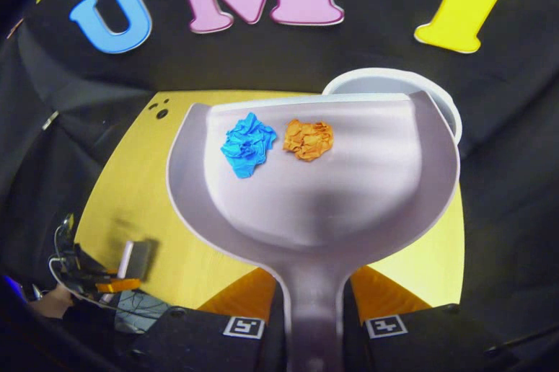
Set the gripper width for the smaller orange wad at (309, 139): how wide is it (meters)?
My estimate is 0.039m.
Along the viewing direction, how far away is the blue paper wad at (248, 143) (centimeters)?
It's 18.1cm away.
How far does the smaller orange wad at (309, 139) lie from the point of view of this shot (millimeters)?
Depth: 180mm.
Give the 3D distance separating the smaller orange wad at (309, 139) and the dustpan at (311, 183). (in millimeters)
They're about 39mm apart.
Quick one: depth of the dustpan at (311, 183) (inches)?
6.8in, roughly.
